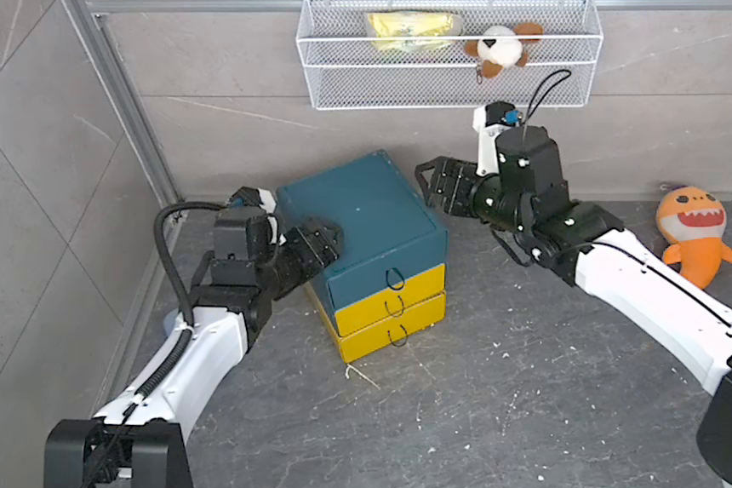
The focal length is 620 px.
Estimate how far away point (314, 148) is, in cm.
117.6
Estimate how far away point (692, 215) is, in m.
1.092
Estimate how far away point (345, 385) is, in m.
0.980
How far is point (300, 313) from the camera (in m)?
1.066
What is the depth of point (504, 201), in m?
0.719
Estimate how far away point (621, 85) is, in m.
1.067
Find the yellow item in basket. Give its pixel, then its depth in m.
(390, 31), 0.855 m
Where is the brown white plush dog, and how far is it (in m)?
(498, 48), 0.873 m
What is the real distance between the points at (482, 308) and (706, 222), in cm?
42.3
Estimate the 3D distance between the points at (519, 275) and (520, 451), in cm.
32.6
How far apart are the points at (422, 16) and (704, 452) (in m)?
0.631
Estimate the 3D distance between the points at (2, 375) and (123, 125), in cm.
48.0
